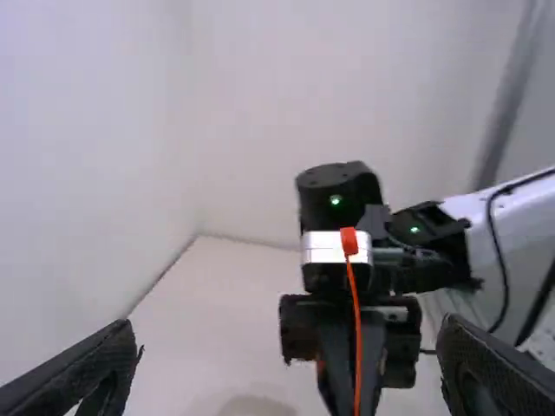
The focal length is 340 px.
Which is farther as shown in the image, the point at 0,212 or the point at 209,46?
the point at 209,46

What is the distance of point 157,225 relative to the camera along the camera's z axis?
83.2 centimetres

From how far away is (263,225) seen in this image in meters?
1.053

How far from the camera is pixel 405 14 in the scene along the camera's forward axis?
0.774m

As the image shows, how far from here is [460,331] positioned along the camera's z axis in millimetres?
83

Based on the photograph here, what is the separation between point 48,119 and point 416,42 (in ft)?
2.520

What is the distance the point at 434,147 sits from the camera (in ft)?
2.879

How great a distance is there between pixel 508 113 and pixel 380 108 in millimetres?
293

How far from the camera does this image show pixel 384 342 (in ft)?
0.694

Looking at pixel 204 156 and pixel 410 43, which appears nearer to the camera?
pixel 410 43

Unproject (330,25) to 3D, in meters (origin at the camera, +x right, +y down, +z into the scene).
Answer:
(0.110, -0.446, 0.808)

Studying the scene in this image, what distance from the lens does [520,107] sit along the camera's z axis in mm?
787

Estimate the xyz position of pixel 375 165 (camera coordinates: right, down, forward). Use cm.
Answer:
(24.5, -12.3, 92.2)

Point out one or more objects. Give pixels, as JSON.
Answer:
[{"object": "tie", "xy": [349, 242]}]

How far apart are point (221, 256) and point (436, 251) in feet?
2.517

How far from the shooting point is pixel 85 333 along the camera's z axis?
0.622 meters

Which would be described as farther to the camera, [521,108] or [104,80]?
[521,108]

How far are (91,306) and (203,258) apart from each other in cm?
36.5
